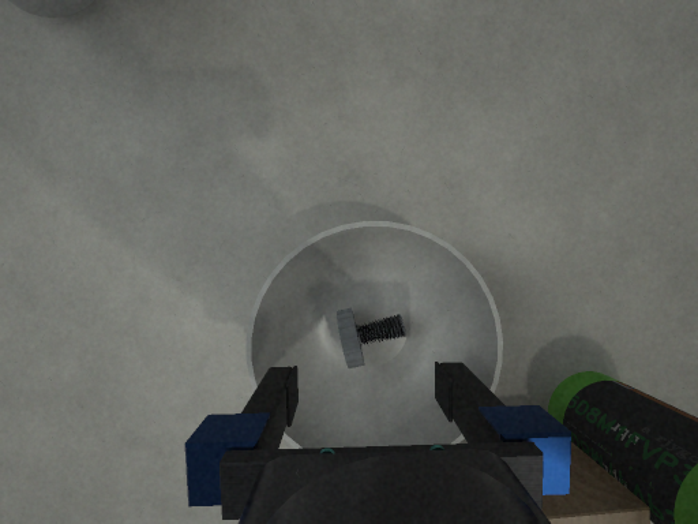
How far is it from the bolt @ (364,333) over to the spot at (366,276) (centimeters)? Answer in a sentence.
The distance from the bolt @ (364,333) to the spot at (366,276) is 4.3 cm.
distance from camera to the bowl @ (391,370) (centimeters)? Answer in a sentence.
Seen from the camera, the bowl @ (391,370) lies at a depth of 20.3 cm.
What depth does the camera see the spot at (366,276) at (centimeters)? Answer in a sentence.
The spot at (366,276) lies at roughly 20.0 cm from the camera.
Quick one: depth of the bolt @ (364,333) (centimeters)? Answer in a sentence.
Looking through the camera, the bolt @ (364,333) is about 17.6 cm away.
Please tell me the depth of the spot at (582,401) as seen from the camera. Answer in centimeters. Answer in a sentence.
Measured from the camera, the spot at (582,401) is 18.7 cm away.
